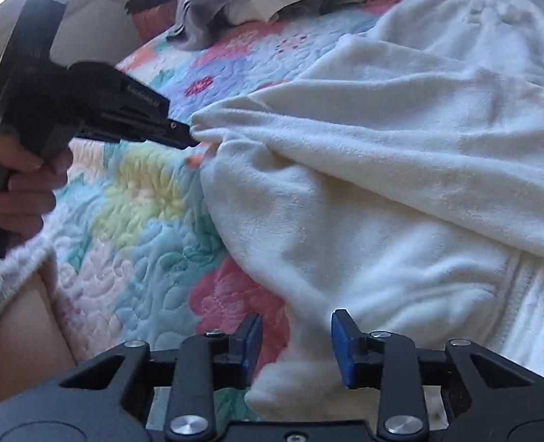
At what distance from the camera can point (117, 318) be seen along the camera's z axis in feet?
0.913

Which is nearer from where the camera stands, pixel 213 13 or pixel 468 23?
pixel 468 23

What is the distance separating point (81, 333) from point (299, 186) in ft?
0.748

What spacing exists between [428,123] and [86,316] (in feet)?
1.108

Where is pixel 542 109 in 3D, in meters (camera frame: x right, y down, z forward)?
(0.225, -0.098, 0.235)

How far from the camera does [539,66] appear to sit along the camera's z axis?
0.894 ft

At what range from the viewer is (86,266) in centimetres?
33.7

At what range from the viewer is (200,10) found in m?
0.575

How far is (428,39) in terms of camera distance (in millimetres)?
358

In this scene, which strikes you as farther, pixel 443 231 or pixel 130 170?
pixel 130 170

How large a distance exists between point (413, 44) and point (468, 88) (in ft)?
0.398

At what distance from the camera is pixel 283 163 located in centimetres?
26.6

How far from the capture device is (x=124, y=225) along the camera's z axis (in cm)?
35.0

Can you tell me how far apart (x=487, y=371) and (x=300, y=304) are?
0.121m

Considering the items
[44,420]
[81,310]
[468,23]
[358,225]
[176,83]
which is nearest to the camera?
[44,420]

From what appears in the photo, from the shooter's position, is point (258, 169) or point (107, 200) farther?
point (107, 200)

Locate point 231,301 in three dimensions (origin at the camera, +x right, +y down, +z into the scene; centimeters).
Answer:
(-2.8, 5.5, 24.3)

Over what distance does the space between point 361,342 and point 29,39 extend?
25.5cm

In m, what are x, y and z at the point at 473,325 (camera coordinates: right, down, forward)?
(0.103, 0.053, 0.161)

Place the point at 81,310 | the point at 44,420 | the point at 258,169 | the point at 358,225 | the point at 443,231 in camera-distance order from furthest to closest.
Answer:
the point at 81,310, the point at 258,169, the point at 358,225, the point at 443,231, the point at 44,420

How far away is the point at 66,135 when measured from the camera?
22.3cm

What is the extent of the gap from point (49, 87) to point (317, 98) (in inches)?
8.62

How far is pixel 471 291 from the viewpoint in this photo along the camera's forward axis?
0.167 meters
